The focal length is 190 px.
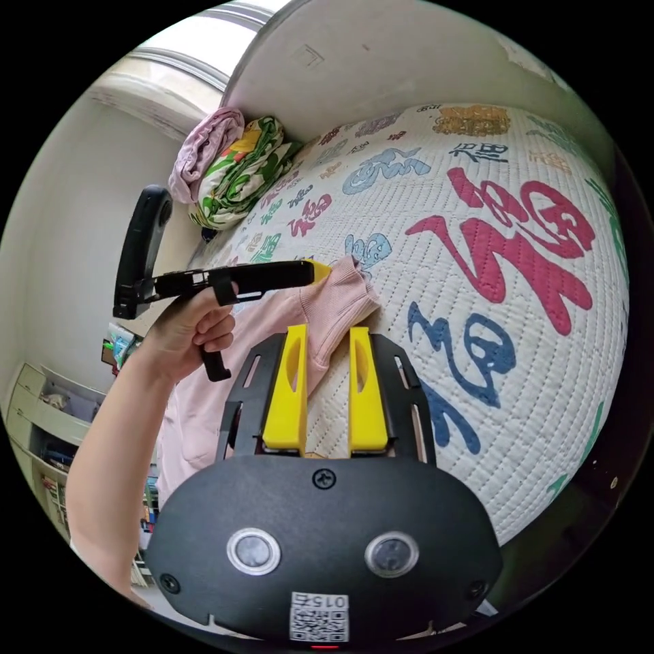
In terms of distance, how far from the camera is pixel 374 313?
0.219 meters

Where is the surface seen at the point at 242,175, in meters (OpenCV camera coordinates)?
(-0.442, -0.847, 0.786)

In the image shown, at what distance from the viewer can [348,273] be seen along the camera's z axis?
0.232m

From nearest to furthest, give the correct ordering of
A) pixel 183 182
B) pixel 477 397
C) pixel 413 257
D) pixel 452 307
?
pixel 477 397 < pixel 452 307 < pixel 413 257 < pixel 183 182

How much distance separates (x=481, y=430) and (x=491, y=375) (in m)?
0.047

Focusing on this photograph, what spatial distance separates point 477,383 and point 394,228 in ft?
0.736

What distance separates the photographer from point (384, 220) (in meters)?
0.261

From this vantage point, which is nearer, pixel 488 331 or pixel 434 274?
pixel 488 331

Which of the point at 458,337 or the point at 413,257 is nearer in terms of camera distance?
the point at 458,337

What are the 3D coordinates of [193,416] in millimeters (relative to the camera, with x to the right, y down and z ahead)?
(-351, 230, 417)

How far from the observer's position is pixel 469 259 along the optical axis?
16.0 centimetres

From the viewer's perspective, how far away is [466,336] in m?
0.145

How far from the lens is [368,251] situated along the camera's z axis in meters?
0.259

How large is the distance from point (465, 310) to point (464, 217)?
128 millimetres

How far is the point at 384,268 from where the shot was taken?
0.759 ft

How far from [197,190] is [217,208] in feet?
0.699

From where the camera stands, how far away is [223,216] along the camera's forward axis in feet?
2.858

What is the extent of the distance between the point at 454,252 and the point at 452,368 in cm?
12.7

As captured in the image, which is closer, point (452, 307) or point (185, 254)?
point (452, 307)

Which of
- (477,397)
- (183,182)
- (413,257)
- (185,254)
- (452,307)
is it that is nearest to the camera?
(477,397)

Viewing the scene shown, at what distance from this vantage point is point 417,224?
218mm

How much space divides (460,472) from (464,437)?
3.1 centimetres

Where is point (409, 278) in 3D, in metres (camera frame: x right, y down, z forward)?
(0.098, -0.060, 0.203)
